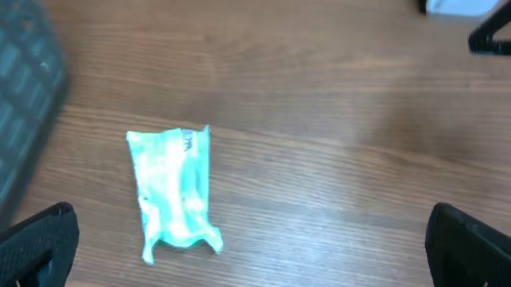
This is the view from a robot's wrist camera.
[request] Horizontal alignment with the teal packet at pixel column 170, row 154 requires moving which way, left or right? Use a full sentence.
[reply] To bring the tool in line with the teal packet, nudge it left.
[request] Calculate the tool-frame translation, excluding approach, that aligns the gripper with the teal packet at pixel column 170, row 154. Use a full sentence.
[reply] The in-plane displacement from the gripper axis to the teal packet at pixel column 170, row 154 amounts to 2.7 inches left and 4.1 inches down.
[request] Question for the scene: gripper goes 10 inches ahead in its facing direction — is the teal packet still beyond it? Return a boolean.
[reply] false
